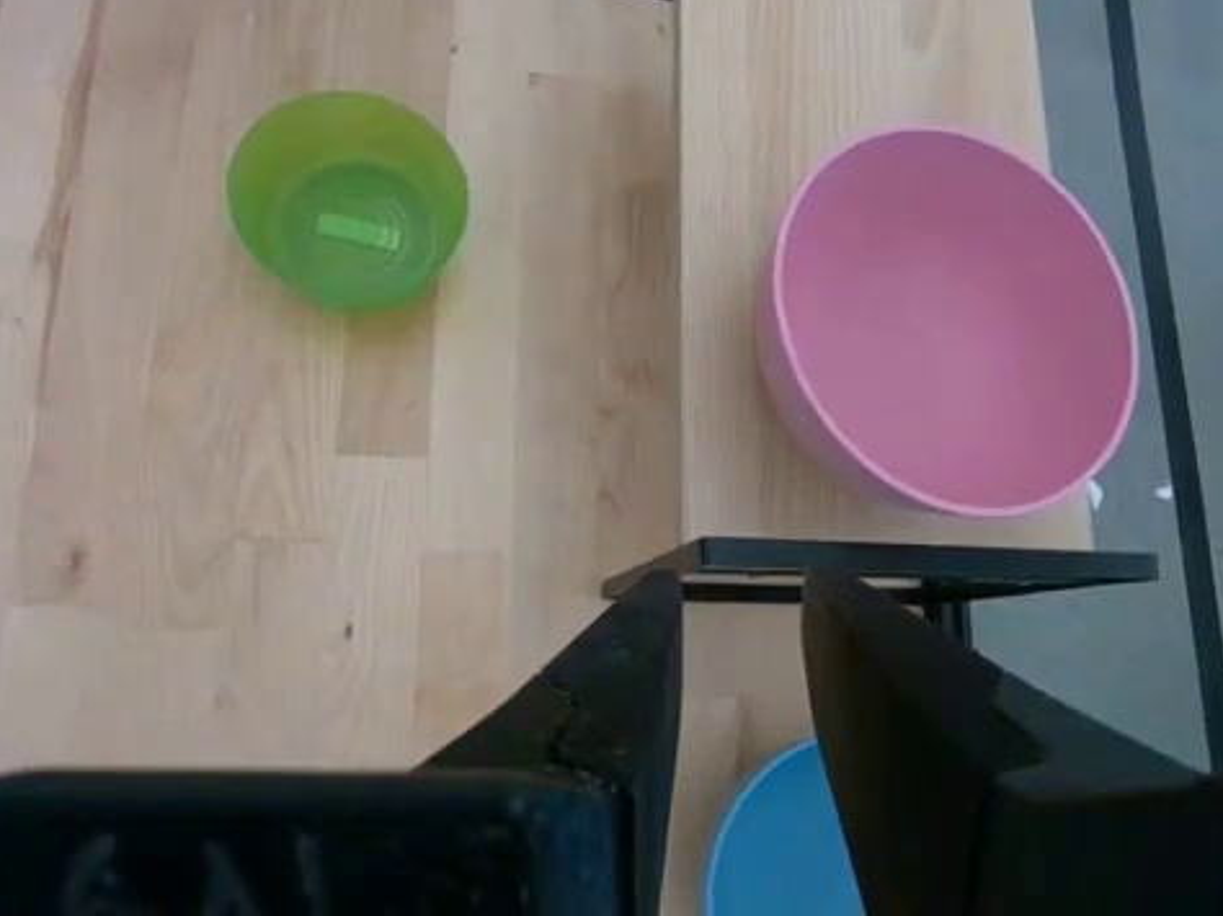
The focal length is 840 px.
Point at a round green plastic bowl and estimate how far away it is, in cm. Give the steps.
Position in the image: (347, 169)
Edges: (288, 285), (406, 109)
Size in the image = sqrt((406 - 288)^2 + (285 - 109)^2) = 212 px
Actual size ≈ 11.3 cm
Distance from the camera = focal length * actual size / size in the image = 840 * 11.3 / 212 = 44.8 cm
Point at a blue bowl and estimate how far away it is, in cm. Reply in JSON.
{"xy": [783, 868], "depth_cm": 44.2}
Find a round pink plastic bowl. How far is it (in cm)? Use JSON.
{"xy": [943, 321], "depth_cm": 36.0}
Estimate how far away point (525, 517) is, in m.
0.462
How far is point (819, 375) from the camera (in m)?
0.355
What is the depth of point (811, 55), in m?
0.397
